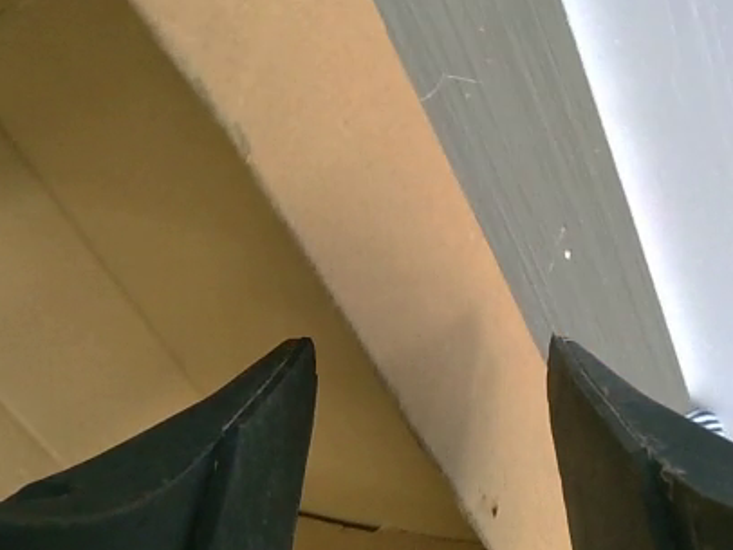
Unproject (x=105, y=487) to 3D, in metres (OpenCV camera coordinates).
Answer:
(-0.027, 0.022, 0.076)

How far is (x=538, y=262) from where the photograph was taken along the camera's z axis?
1.643 ft

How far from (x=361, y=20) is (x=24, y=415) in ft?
0.688

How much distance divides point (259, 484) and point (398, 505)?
20.6 cm

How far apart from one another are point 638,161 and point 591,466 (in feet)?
1.742

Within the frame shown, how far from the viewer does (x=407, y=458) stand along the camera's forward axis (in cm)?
27.0

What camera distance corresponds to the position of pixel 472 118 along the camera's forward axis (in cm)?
45.0

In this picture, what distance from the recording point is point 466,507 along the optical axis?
0.504 feet

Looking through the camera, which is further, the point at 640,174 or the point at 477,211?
the point at 640,174

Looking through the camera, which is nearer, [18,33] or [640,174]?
[18,33]

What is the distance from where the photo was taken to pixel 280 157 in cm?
12.4

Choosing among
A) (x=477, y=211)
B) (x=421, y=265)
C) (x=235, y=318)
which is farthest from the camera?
(x=477, y=211)

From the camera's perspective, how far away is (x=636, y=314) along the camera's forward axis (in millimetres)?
600

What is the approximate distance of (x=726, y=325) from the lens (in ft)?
2.044

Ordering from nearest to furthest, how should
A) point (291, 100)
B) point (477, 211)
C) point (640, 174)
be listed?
point (291, 100), point (477, 211), point (640, 174)

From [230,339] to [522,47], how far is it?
1.048 ft

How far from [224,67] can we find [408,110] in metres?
0.049

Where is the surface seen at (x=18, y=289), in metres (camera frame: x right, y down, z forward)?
(-0.128, 0.005, 0.275)

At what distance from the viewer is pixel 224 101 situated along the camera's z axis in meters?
0.116

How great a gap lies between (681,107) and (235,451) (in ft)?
1.754

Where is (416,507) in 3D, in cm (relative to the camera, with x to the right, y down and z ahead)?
(2.1, 9.6, 29.3)

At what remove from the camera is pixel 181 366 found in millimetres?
317

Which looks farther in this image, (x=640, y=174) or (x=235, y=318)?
(x=640, y=174)
